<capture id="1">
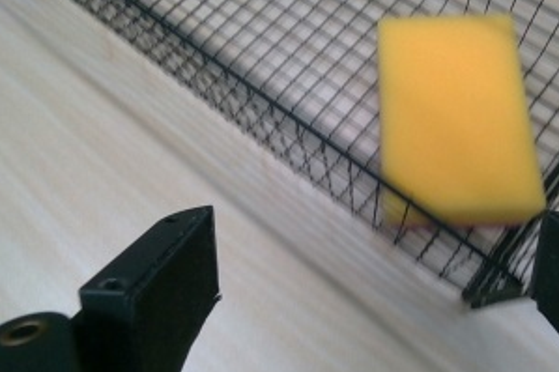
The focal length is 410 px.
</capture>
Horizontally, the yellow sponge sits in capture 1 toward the right.
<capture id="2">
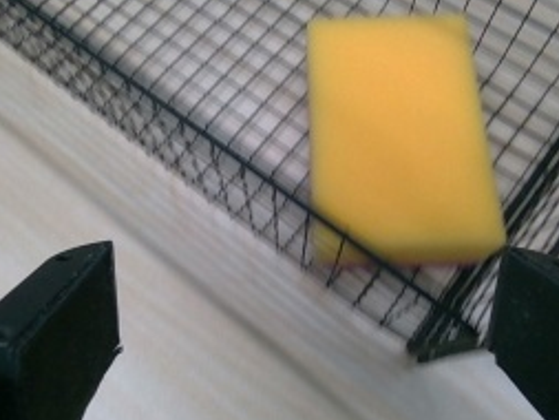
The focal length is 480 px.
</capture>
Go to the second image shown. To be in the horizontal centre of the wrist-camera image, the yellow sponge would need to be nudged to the left.
